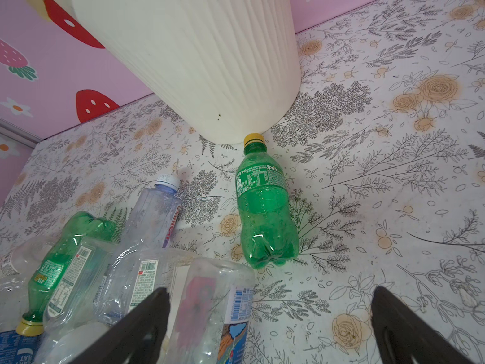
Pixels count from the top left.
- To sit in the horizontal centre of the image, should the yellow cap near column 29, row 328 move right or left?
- Right
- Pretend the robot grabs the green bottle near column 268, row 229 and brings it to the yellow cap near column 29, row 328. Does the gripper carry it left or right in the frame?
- Left
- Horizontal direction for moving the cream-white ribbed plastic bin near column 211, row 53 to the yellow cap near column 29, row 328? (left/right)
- Left
